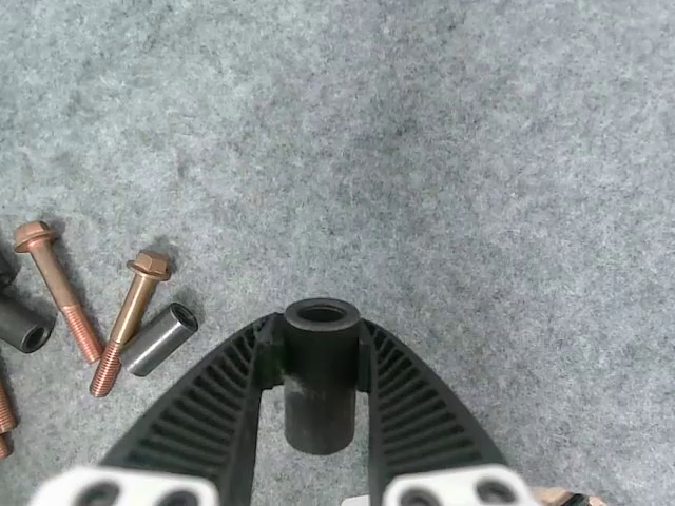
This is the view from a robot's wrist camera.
A robot must reject the incorrect claim about distance to the camera. Which does it reject: the loose sleeve at 159,337 is nearer or the black sleeve at 319,369 is nearer? Answer in JSON. Answer: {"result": "the loose sleeve is nearer"}
In a nearest-first ordering of the loose sleeve at 159,337 and the black sleeve at 319,369 by distance from the camera, would placing the black sleeve at 319,369 second be correct or wrong? Answer in JSON. Answer: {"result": "wrong"}
After the wrist spins the camera half a turn around its viewing axis, where would the black sleeve at 319,369 be relative to the loose sleeve at 159,337: left or right? Answer in JSON. Answer: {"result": "left"}
